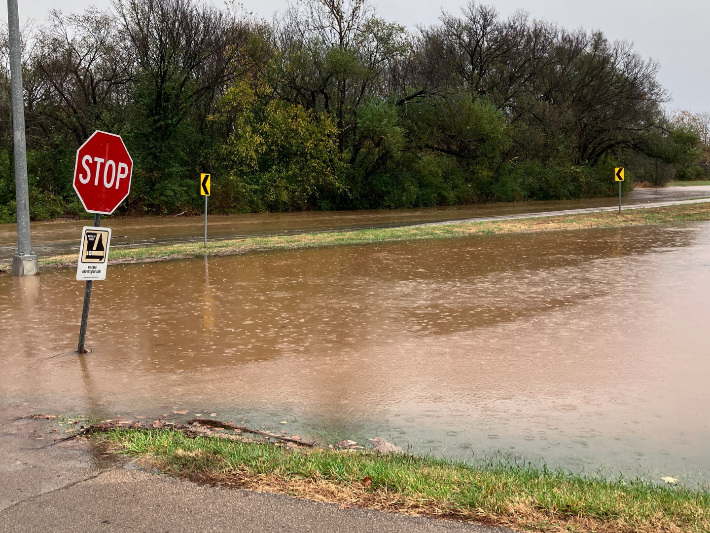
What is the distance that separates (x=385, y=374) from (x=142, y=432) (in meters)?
2.74

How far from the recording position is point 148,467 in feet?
15.1

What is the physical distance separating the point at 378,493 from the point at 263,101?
116 feet

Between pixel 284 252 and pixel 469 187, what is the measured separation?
1181 inches

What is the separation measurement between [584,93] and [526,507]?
2166 inches

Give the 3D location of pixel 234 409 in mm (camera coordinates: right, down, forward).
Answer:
(-1075, 1278, 6152)

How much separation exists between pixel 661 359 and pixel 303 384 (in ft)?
13.1

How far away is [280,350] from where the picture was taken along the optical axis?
27.2ft

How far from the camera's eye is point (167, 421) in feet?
18.9

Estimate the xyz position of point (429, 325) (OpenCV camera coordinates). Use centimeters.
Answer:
(103, 82, 957)

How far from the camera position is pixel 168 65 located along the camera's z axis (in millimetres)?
36998

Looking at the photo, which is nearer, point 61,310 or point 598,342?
point 598,342

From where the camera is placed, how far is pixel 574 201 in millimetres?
48924

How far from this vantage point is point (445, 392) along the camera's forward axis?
21.8 feet

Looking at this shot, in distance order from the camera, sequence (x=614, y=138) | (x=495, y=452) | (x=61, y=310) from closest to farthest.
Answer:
(x=495, y=452) → (x=61, y=310) → (x=614, y=138)

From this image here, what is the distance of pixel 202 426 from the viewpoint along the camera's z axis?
562 cm

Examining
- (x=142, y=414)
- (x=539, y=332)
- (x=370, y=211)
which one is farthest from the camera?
(x=370, y=211)

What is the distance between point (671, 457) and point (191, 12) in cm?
3826

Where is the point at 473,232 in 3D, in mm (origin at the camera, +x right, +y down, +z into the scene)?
(4057, -1173, 23566)

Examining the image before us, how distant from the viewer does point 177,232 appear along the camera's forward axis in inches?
1068

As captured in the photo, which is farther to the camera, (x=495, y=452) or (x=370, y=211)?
(x=370, y=211)

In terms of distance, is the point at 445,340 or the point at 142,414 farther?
the point at 445,340

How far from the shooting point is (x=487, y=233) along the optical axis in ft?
76.7
